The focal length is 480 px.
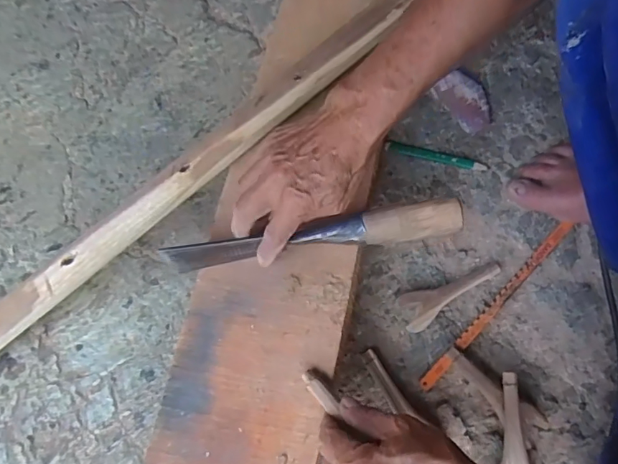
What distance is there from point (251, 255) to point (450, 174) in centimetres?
25.4

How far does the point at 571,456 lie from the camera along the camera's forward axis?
437 millimetres

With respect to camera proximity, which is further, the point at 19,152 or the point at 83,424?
the point at 19,152

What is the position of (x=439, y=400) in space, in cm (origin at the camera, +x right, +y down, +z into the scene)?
(13.6, 17.5, 47.5)

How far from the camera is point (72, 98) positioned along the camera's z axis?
2.129ft

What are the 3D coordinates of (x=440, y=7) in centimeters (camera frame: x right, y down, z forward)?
(10.6, -17.9, 37.6)

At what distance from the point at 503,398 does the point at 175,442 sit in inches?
12.24

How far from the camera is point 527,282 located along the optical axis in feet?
1.65

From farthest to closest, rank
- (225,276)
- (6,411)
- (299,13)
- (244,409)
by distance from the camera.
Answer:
(299,13) > (6,411) > (225,276) > (244,409)

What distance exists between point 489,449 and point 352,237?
0.25 meters

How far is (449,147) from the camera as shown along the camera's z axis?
1.858 ft

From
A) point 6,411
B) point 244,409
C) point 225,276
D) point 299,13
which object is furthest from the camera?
point 299,13

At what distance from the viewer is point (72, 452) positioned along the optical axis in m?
0.51

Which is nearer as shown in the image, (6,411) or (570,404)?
(570,404)

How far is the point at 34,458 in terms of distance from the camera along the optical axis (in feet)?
1.67

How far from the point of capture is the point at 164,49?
0.66 m

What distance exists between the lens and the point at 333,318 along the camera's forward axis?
44.9cm

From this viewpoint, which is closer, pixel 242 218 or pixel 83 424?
pixel 242 218

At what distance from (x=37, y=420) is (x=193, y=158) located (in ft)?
1.02

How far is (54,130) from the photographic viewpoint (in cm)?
63.7

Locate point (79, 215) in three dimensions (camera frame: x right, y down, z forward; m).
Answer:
(-0.262, -0.019, 0.594)

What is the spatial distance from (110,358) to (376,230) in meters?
0.32

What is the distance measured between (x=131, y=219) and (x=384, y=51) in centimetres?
29.9
